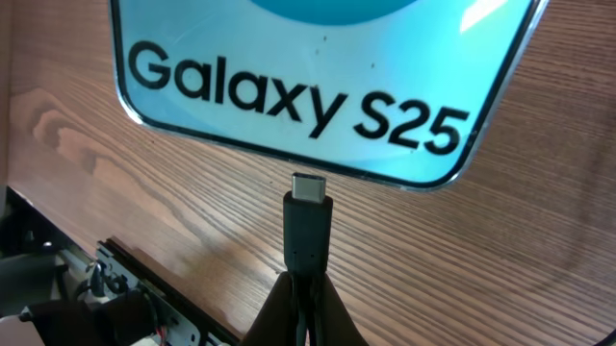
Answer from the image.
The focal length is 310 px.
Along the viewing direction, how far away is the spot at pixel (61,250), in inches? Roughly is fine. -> 84 in or so.
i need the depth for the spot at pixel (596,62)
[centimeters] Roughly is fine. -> 20 cm.
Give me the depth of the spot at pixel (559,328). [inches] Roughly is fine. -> Estimated at 9 in.
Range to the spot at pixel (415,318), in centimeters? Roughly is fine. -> The camera is 27 cm from the spot at pixel (415,318).
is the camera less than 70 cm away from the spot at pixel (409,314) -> yes
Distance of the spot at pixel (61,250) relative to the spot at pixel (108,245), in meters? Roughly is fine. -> Roughly 2.18 m.
